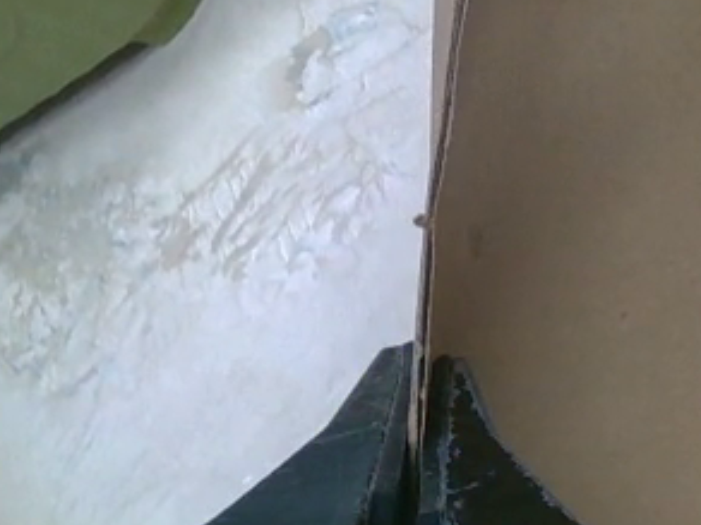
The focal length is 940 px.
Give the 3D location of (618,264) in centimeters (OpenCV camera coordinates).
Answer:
(5.1, 0.1, 17.3)

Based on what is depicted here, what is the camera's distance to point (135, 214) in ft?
1.224

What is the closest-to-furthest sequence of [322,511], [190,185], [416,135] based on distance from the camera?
[322,511], [416,135], [190,185]

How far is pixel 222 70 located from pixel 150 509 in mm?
164

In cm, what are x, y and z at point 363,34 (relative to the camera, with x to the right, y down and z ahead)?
(0.5, -8.4, 34.2)

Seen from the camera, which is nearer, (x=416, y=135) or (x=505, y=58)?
(x=505, y=58)

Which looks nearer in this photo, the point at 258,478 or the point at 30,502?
the point at 258,478

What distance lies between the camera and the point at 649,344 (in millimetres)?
174

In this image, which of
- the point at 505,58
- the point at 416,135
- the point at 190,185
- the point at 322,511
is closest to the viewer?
the point at 322,511

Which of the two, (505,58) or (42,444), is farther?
(42,444)

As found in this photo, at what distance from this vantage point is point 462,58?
0.170m

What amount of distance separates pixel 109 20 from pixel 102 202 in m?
0.075

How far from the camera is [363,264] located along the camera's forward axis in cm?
32.9

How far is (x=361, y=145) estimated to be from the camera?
336mm

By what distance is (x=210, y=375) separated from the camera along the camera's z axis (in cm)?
35.0

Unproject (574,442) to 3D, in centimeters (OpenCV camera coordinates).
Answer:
(4.3, 3.4, 17.5)

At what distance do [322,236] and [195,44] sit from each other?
9.8cm

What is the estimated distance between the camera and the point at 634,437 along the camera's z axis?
176 millimetres

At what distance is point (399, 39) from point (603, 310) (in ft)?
0.617

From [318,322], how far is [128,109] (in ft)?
0.399

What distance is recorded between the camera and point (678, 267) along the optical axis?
17.4 centimetres

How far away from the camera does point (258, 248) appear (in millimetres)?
348

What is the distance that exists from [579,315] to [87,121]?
27.0cm
